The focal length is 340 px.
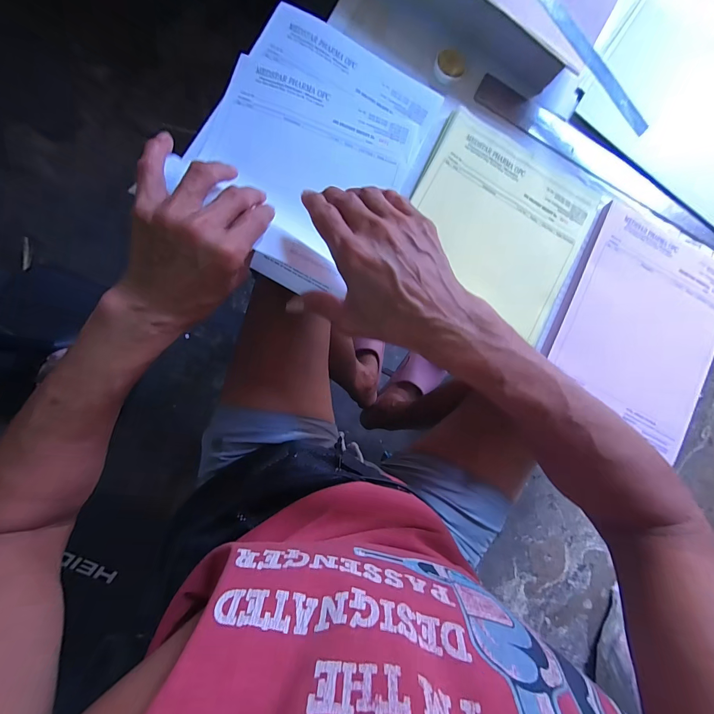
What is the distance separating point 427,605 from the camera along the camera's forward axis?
201 millimetres

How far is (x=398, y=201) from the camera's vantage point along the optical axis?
0.268 meters

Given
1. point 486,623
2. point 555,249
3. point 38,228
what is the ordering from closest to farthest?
point 486,623, point 555,249, point 38,228

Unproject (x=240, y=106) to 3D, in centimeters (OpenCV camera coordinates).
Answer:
(-12.8, -27.6, 37.0)

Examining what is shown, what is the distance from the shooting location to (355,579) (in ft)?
0.673

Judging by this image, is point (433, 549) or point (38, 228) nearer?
point (433, 549)

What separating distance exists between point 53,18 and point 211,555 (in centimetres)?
160.8

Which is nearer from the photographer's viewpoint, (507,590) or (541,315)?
(541,315)

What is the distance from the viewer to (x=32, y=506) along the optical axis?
26.1 cm

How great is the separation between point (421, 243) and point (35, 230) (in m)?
1.408

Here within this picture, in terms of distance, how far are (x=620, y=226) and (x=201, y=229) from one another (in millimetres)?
498

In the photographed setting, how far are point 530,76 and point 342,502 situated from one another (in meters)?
0.574

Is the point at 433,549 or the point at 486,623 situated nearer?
the point at 486,623

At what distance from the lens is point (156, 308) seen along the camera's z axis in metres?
0.255

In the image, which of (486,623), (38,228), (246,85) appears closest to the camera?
(486,623)

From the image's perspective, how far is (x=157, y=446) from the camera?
1.166 m

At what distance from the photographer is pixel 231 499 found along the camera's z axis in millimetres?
386

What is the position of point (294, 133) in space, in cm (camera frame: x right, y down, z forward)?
(-7.0, -25.0, 37.5)

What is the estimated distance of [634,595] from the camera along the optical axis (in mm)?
244

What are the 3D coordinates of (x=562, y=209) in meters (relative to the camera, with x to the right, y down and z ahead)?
(0.261, -0.188, 0.427)

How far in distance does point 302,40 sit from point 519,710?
1.939ft

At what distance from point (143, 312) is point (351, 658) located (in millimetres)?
257

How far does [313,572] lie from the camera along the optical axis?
0.681 ft
